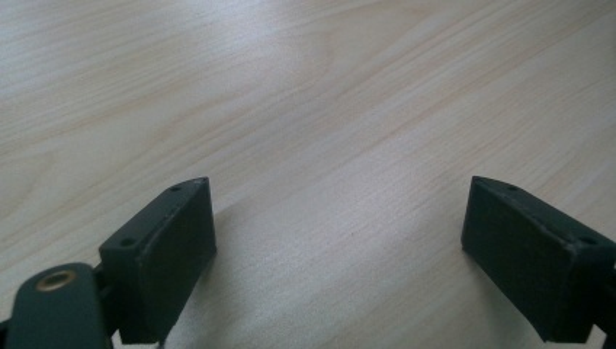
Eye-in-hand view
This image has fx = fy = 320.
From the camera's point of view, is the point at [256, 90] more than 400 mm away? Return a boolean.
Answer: false
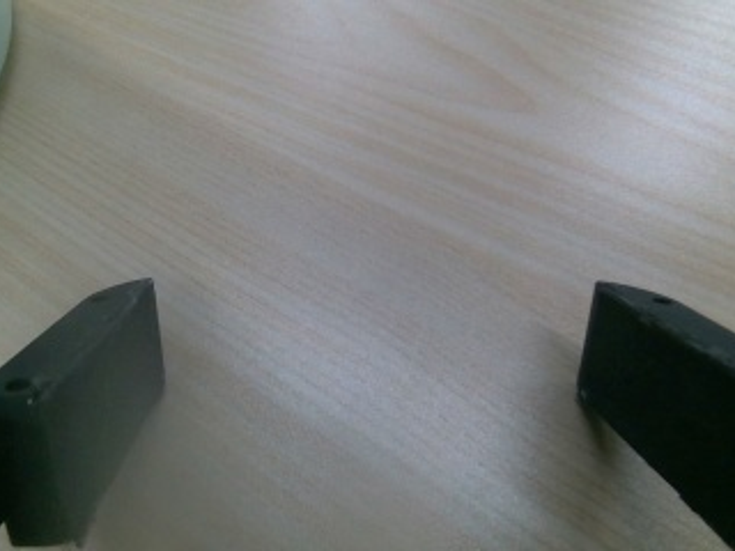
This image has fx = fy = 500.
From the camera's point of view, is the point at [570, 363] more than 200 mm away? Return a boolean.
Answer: false
